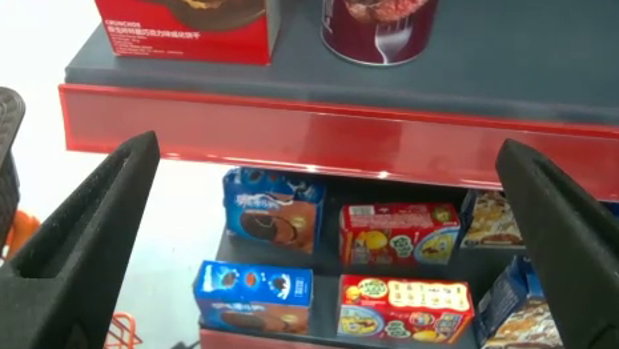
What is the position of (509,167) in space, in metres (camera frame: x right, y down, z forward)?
(0.056, -0.002, 0.125)

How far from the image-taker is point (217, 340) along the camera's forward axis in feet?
1.700

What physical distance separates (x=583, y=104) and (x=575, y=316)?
0.171 metres

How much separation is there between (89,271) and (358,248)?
487 mm

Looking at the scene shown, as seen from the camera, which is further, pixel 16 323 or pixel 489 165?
pixel 489 165

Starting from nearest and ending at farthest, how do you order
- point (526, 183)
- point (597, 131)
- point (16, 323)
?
point (16, 323) < point (526, 183) < point (597, 131)

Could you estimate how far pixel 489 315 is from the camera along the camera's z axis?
1.606ft

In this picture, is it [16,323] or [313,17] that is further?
[313,17]

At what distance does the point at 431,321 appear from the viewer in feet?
1.570

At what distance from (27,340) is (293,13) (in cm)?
25.1

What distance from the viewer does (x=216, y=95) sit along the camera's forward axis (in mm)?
234

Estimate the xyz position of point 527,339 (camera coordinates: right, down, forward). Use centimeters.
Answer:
(24.0, 18.1, 48.6)

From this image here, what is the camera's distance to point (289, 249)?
1.934ft

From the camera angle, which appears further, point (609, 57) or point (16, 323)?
point (609, 57)

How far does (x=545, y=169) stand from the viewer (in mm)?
115

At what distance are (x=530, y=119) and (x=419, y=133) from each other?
0.057m

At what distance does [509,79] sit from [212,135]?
0.538ft

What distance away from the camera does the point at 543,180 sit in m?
0.111

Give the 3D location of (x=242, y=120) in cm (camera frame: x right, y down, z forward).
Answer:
(-3.6, -2.9, 23.3)

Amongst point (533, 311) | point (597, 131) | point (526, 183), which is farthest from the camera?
point (533, 311)

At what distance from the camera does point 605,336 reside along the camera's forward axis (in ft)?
0.275

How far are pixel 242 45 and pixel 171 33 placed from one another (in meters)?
0.039

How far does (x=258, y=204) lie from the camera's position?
556 mm
